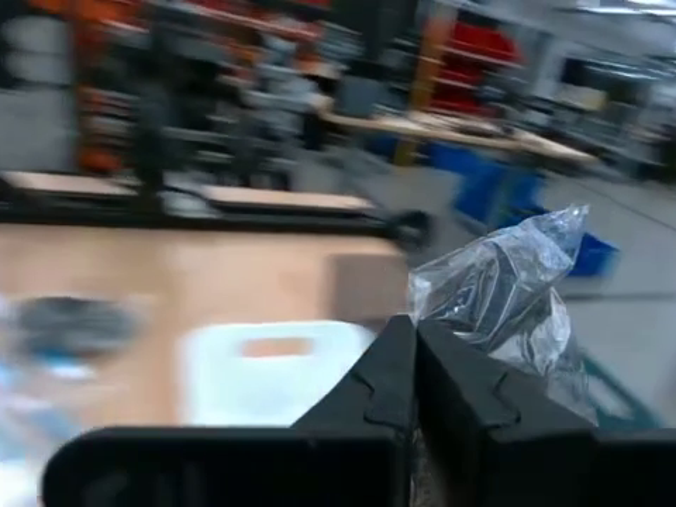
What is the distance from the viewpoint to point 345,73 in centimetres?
229.8

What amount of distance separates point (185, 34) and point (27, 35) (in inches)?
102.97

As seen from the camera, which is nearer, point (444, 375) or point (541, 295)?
point (444, 375)

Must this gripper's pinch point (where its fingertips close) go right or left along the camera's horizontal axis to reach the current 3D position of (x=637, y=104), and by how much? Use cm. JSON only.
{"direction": "right", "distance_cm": 316.7}

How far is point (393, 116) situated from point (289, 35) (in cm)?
78.2

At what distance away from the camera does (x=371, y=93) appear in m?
2.389

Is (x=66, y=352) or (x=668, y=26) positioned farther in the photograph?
(x=668, y=26)

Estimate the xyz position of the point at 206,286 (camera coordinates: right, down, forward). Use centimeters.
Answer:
(-15.2, 3.9, 53.9)

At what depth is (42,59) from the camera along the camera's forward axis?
247.8cm

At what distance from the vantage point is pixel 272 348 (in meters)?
0.364

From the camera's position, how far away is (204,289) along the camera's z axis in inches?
20.96

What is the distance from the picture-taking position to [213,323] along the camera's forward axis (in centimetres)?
47.8

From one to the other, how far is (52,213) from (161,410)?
1.221 ft

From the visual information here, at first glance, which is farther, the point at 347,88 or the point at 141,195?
the point at 347,88

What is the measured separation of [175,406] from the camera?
1.215 ft

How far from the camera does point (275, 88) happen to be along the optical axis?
2.323 meters

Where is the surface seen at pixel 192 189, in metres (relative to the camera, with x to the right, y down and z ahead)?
(-0.222, -0.098, 0.712)

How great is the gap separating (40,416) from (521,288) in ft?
1.179

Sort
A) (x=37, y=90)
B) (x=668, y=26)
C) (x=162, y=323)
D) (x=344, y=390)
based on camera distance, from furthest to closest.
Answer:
(x=668, y=26), (x=37, y=90), (x=162, y=323), (x=344, y=390)

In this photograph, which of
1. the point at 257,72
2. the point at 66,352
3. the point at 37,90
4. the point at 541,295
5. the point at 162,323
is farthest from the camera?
the point at 37,90

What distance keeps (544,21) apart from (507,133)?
2.592 m

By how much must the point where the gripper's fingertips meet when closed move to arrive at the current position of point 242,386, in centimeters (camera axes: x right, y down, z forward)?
(-9.1, 8.6, 25.4)

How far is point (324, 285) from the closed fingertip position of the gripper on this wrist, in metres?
0.483

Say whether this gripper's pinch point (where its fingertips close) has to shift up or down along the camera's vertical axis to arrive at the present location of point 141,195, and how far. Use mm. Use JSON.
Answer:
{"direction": "up", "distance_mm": 98}

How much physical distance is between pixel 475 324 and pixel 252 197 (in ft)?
2.271

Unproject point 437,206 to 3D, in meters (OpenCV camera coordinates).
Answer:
(0.836, -0.394, 3.784)

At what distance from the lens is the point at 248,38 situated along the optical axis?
2.218m
